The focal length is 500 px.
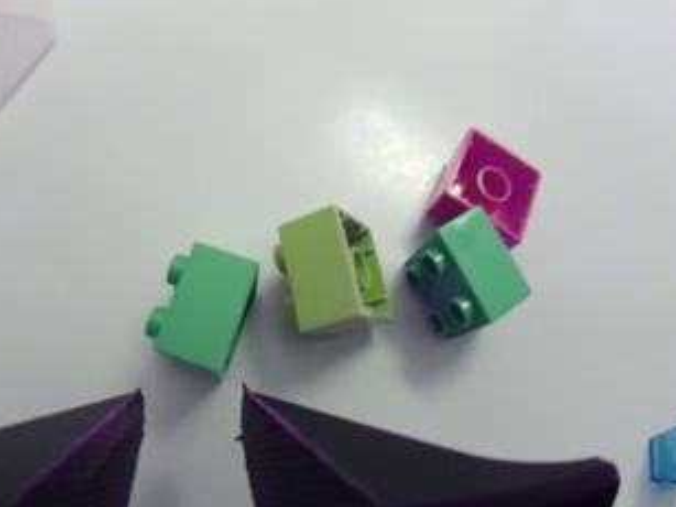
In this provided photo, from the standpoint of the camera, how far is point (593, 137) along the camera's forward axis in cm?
21.5

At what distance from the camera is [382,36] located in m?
0.208

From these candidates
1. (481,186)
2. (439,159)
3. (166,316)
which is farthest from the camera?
(439,159)

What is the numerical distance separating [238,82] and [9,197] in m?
0.100

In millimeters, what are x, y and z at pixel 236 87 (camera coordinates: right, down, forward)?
(-37, -66, 186)

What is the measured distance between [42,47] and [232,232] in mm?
122

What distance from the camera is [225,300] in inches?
5.00

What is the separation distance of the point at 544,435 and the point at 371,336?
0.256ft

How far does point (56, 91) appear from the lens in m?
0.172

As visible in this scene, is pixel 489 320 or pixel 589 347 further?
pixel 589 347

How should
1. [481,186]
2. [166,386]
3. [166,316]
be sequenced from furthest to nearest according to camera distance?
1. [481,186]
2. [166,386]
3. [166,316]

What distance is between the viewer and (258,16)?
0.200 meters

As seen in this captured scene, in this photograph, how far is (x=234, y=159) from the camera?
17.5 centimetres

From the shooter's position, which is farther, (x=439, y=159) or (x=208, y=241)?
(x=439, y=159)

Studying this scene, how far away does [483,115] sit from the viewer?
203 millimetres

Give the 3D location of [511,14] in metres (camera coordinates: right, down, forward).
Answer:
(0.099, -0.122, 0.233)

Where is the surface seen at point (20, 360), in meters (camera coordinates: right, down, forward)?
(-0.103, 0.036, 0.137)

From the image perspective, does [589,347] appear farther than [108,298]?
Yes

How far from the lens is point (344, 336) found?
16.2 centimetres

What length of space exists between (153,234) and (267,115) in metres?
0.063

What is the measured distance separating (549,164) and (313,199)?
108mm

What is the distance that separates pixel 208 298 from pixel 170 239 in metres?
0.045

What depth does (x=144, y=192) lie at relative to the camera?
0.540 ft
